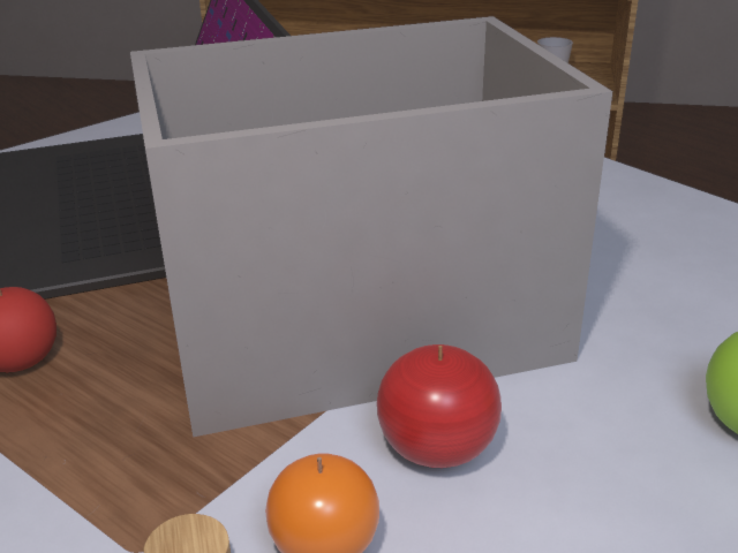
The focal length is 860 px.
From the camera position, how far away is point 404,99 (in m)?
0.734

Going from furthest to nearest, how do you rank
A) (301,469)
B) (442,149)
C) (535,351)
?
(535,351), (442,149), (301,469)

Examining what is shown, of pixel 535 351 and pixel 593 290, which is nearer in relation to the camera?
pixel 535 351

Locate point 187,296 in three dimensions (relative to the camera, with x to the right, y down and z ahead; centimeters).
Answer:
(-11.7, 1.3, 55.4)

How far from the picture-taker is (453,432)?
21.18 inches

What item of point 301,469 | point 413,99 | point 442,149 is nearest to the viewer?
point 301,469

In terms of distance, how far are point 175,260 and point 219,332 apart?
6.2cm

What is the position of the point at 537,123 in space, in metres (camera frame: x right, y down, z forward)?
(0.110, -0.099, 0.561)

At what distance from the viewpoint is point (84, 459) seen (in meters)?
0.595

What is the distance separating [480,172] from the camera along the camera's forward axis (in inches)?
22.34

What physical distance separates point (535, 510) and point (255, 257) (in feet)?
0.789

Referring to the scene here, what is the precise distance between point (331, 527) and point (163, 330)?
12.11 inches

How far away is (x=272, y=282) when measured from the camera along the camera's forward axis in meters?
0.566

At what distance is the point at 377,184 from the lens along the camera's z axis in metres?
0.551

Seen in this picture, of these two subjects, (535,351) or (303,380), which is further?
(535,351)

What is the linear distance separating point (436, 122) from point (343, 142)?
0.061 meters

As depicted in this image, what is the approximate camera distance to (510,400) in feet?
2.099

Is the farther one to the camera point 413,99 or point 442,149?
point 413,99

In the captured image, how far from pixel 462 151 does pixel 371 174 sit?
0.062m

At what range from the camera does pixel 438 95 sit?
0.740 meters

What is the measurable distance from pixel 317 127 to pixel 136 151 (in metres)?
0.567

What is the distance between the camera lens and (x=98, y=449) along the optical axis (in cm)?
60.2

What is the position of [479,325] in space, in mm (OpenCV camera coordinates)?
(81, 36, 633)
